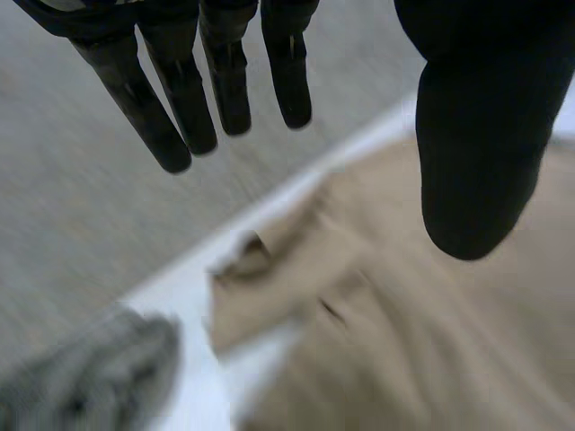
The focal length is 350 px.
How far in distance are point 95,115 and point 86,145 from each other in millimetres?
53

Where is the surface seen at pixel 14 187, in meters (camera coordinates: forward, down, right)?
(0.579, -0.052, -0.453)

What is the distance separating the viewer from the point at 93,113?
600 millimetres

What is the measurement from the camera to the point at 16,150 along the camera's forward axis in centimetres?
56.8

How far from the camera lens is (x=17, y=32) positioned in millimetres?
537

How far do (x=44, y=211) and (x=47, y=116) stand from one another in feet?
0.53

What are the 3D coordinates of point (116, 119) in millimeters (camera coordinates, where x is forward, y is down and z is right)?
(615, -173, -302)

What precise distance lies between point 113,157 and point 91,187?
66mm

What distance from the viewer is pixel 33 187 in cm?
58.9

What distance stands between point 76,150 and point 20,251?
0.660 ft

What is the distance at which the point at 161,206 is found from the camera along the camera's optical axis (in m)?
0.67

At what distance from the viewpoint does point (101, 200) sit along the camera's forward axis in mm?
634

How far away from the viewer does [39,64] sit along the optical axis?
0.56 meters

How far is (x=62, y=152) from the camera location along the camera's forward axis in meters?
0.59

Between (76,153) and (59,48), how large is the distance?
167mm

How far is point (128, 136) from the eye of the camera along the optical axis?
628 mm

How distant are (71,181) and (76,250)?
124 millimetres

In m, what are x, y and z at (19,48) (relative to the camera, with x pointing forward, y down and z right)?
(0.542, -0.263, -0.416)
